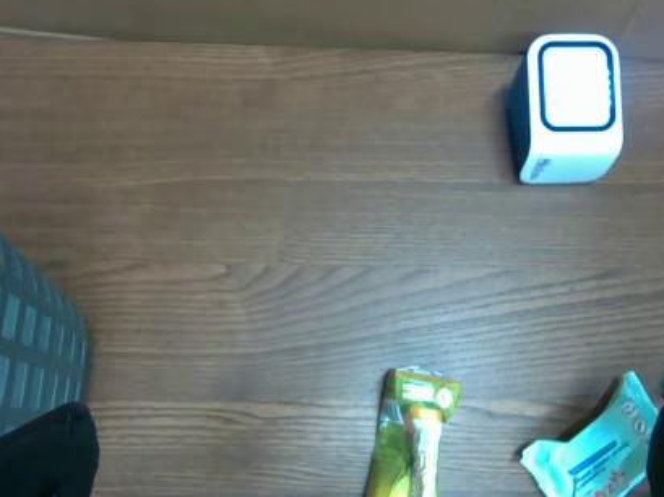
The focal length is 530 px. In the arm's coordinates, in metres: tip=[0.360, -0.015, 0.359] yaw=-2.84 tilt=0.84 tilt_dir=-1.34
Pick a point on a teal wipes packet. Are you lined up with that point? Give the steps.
Teal wipes packet: pixel (586, 470)
Where the gripper would land if it went straight down: (329, 451)
Offset right in the image ~ 0.213 m
Offset up in the image ~ -0.014 m
Image right, in the arm's axes = (cos(yaw), sin(yaw)) = (cos(-2.84), sin(-2.84)) = (-0.955, -0.297)
Image up, in the arm's axes = (-sin(yaw), cos(yaw)) = (0.297, -0.955)
Move = offset right * image right + offset up * image up = 0.213 * (-0.955, -0.297) + (-0.014) * (0.297, -0.955) = (-0.208, -0.050) m
Target = tip + move = (0.360, -0.015) + (-0.208, -0.050) = (0.152, -0.065) m
Distance to move = sqrt((-0.208)**2 + (-0.050)**2) = 0.214 m
Lined up (within 0.02 m)? 0.214 >= 0.02, so no
